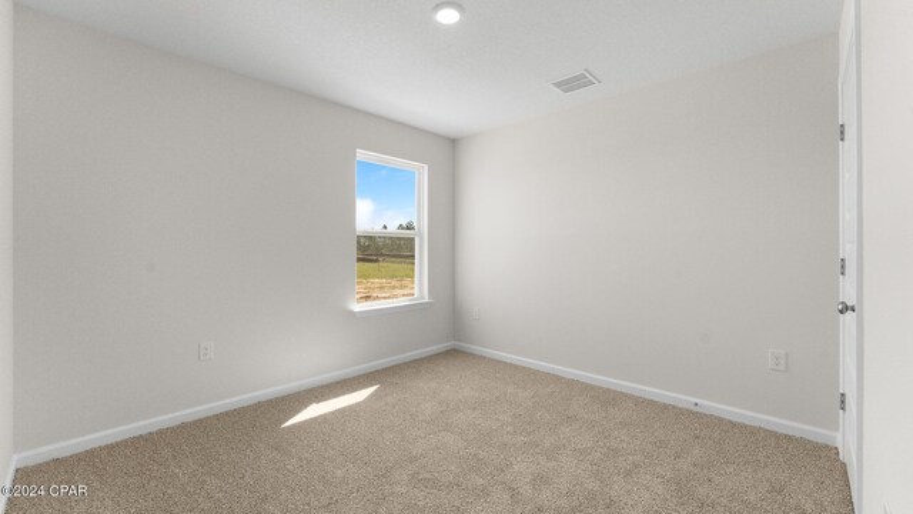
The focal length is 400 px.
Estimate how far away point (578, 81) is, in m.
2.938
